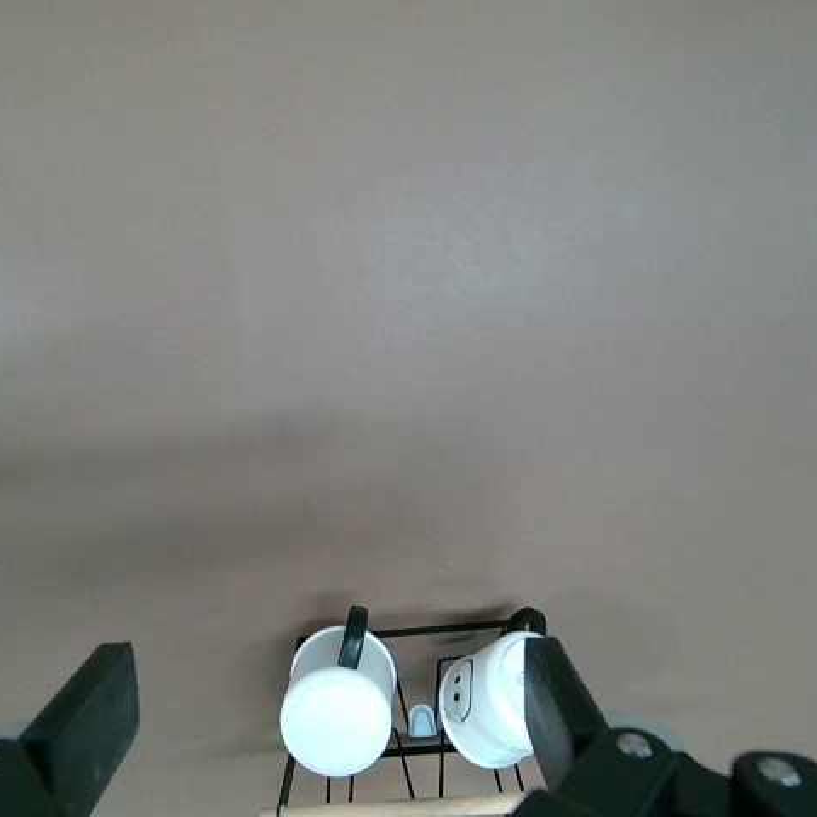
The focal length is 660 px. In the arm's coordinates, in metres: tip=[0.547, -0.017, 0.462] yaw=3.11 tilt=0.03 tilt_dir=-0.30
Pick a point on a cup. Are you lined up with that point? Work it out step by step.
Cup: pixel (334, 714)
Where the gripper would land: (371, 420)
Offset right in the image: about -0.027 m
Offset up in the image: about -0.210 m
Image right, in the arm's axes = (cos(yaw), sin(yaw)) = (cos(3.11), sin(3.11)) = (-1.000, 0.032)
Image up, in the arm's axes = (-sin(yaw), cos(yaw)) = (-0.032, -1.000)
Move = offset right * image right + offset up * image up = -0.027 * (-1.000, 0.032) + (-0.210) * (-0.032, -1.000) = (0.034, 0.209) m
Target = tip + move = (0.547, -0.017) + (0.034, 0.209) = (0.581, 0.192) m
Length of the move = sqrt(0.034^2 + 0.209^2) = 0.212 m
Lined up (within 0.02 m)? 0.212 >= 0.02, so no
